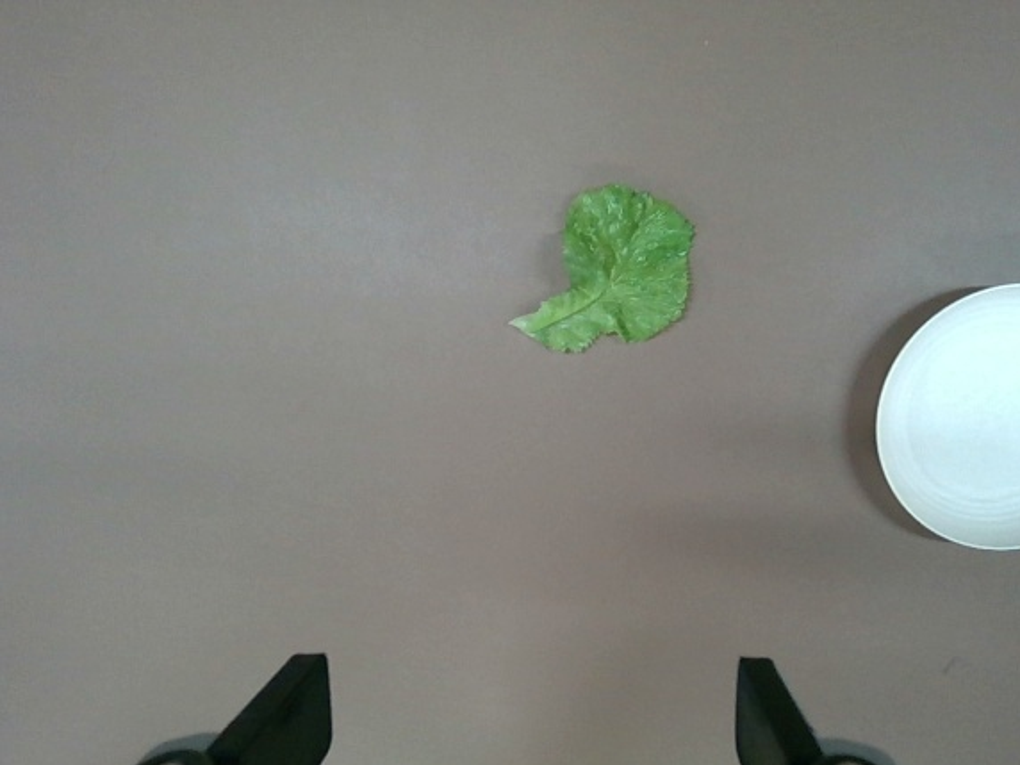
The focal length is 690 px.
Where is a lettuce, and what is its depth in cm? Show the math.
Pixel: (628, 241)
Edges: (580, 350), (656, 201)
Span in the image = √((656 - 580)² + (350 - 201)²) = 167 px
Actual span ≈ 13.9 cm
Depth = focal length · actual span / span in the image = 690 · 13.9 / 167 = 57.4 cm
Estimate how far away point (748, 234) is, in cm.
58.0
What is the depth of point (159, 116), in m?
0.583
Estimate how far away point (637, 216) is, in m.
0.574
